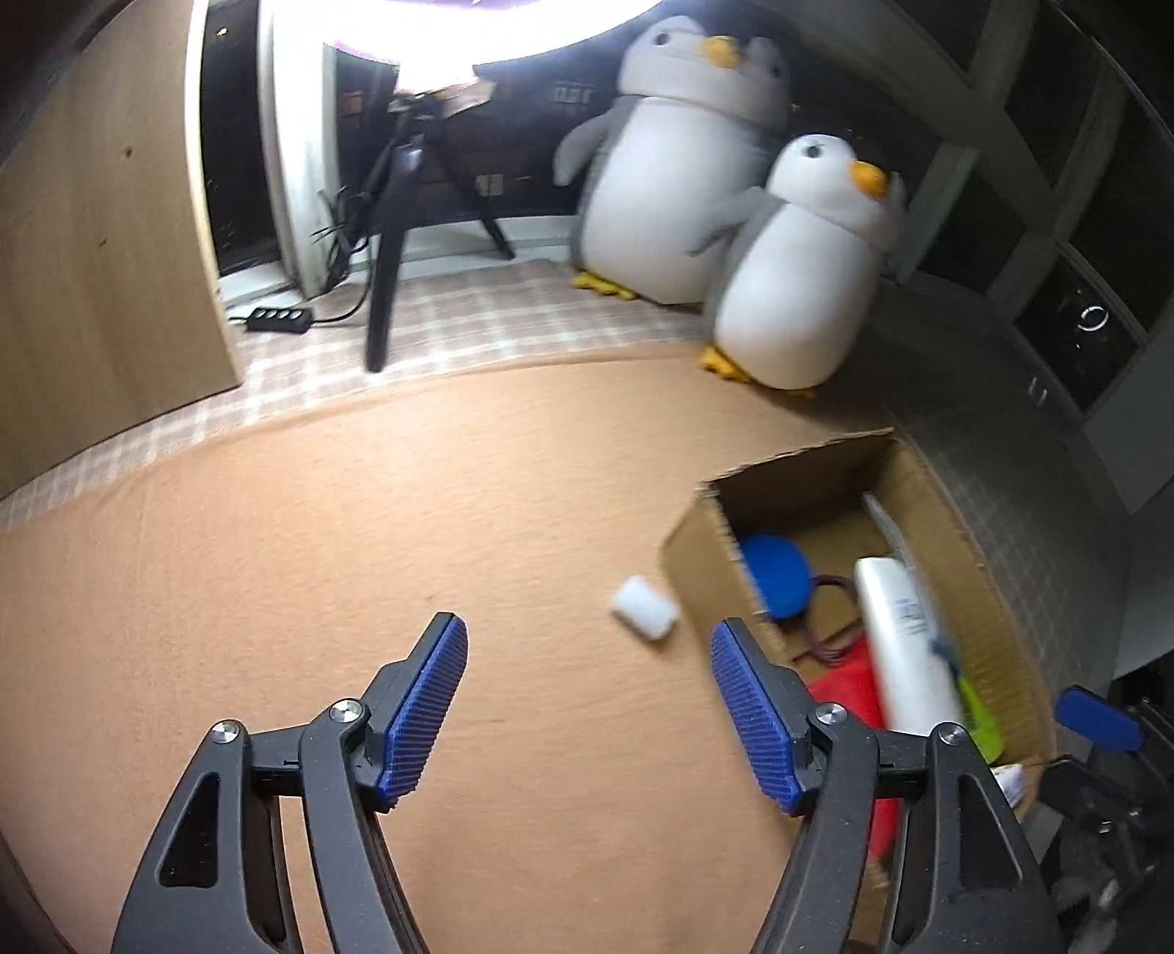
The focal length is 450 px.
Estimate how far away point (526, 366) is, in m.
0.31
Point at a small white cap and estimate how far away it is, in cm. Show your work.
Pixel: (644, 607)
Edges: (618, 588), (672, 632)
Size in the image = √((672 - 618)² + (632 - 588)²) = 70 px
True size ≈ 3.6 cm
Distance = focal length × true size / size in the image = 450 × 3.6 / 70 = 23.1 cm
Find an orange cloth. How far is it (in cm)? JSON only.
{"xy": [367, 529], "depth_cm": 22.3}
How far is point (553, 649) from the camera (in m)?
0.21
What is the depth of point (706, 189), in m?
0.28
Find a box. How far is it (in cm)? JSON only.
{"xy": [698, 547], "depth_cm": 20.7}
